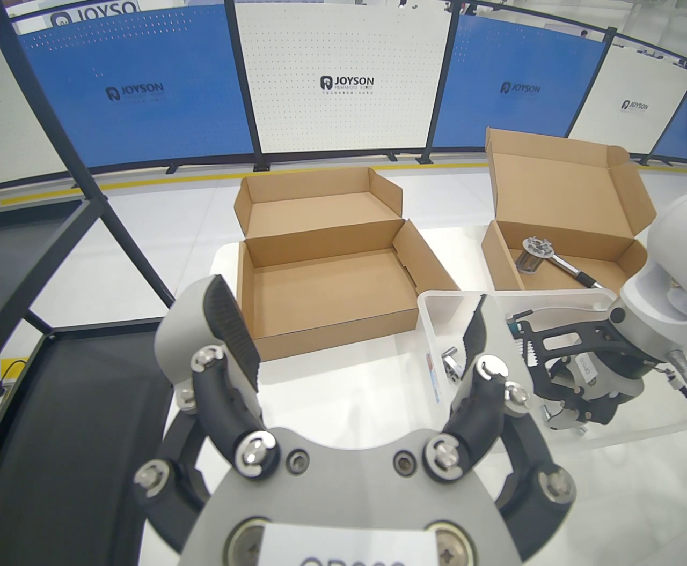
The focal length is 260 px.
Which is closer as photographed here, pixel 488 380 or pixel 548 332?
pixel 488 380

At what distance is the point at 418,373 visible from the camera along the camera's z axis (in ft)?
1.208

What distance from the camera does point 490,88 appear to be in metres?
1.862

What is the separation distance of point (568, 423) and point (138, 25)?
241.3cm

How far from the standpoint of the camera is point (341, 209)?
59.4cm

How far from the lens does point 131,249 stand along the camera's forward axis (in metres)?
0.499

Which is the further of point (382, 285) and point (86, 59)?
point (86, 59)

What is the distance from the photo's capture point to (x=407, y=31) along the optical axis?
5.112 feet

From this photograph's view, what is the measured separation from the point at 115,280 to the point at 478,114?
2.746m

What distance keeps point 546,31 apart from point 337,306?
264.9 centimetres

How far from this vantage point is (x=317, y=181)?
638 millimetres

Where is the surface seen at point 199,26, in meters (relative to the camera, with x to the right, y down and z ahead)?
(-0.812, -1.499, 1.375)

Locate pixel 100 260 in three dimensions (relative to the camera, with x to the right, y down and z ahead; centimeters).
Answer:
(-134.8, -12.4, 138.6)

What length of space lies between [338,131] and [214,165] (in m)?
1.020

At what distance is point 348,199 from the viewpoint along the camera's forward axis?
0.636 metres

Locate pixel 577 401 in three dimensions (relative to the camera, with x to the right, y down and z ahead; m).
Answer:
(0.256, 0.128, 0.257)

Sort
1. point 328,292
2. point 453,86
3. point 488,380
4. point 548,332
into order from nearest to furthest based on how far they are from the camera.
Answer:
point 488,380 < point 548,332 < point 328,292 < point 453,86

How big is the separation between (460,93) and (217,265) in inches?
89.26

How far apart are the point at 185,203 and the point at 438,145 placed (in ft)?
6.654

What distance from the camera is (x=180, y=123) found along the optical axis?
5.627 feet

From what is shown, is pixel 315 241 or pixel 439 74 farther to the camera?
pixel 439 74

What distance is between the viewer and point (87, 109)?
1.537m

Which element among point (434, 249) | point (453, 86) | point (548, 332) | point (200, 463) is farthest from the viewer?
point (453, 86)
